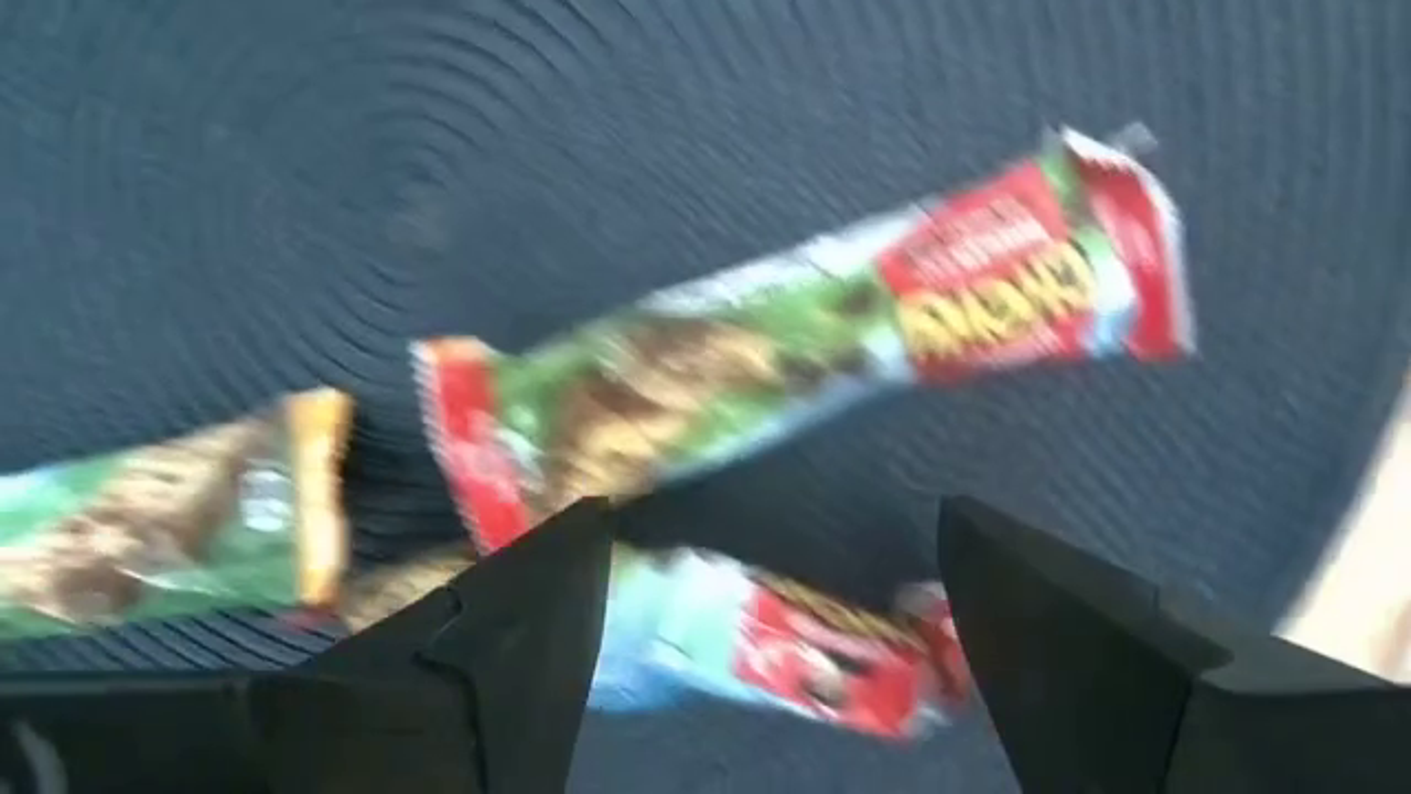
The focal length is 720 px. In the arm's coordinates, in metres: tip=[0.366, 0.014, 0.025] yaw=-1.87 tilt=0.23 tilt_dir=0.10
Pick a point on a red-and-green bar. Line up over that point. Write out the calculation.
Red-and-green bar: at (816, 331)
Spot straight below the gripper: (775, 469)
Gap right in the image ≈ 0.007 m
Gap up in the image ≈ 0.028 m
Image right, in the arm's axes = (cos(yaw), sin(yaw)) = (cos(-1.87), sin(-1.87)) = (-0.295, -0.956)
Image up, in the arm's axes = (-sin(yaw), cos(yaw)) = (0.956, -0.295)
Move = gap right × image right + gap up × image up = 0.007 × (-0.295, -0.956) + 0.028 × (0.956, -0.295) = (0.025, -0.015) m
Target = tip + move = (0.366, 0.014) + (0.025, -0.015) = (0.391, -0.001) m
Length of the move = √(0.025² + (-0.015)²) = 0.029 m
Lined up before the move (within 0.02 m)? 0.029 ≥ 0.02, so no
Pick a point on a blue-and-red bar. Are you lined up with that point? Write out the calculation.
Blue-and-red bar: at (770, 640)
Spot straight below the gripper: (775, 469)
Gap right in the image ≈ 0.000 m
Gap up in the image ≈ -0.023 m
Image right, in the arm's axes = (cos(yaw), sin(yaw)) = (cos(-1.87), sin(-1.87)) = (-0.295, -0.956)
Image up, in the arm's axes = (-sin(yaw), cos(yaw)) = (0.956, -0.295)
Move = gap right × image right + gap up × image up = 0.000 × (-0.295, -0.956) + (-0.023) × (0.956, -0.295) = (-0.022, 0.007) m
Target = tip + move = (0.366, 0.014) + (-0.022, 0.007) = (0.344, 0.021) m
Length of the move = √((-0.022)² + 0.007²) = 0.023 m
Lined up (within 0.02 m)? 0.023 ≥ 0.02, so no
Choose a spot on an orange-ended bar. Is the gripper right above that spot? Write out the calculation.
Orange-ended bar: at (153, 519)
Spot straight below the gripper: (775, 469)
Gap right in the image ≈ -0.117 m
Gap up in the image ≈ -0.007 m
Image right, in the arm's axes = (cos(yaw), sin(yaw)) = (cos(-1.87), sin(-1.87)) = (-0.295, -0.956)
Image up, in the arm's axes = (-sin(yaw), cos(yaw)) = (0.956, -0.295)
Move = gap right × image right + gap up × image up = -0.117 × (-0.295, -0.956) + (-0.007) × (0.956, -0.295) = (0.028, 0.114) m
Target = tip + move = (0.366, 0.014) + (0.028, 0.114) = (0.394, 0.128) m
Length of the move = √(0.028² + 0.114²) = 0.117 m
Lined up (within 0.02 m)? 0.117 ≥ 0.02, so no
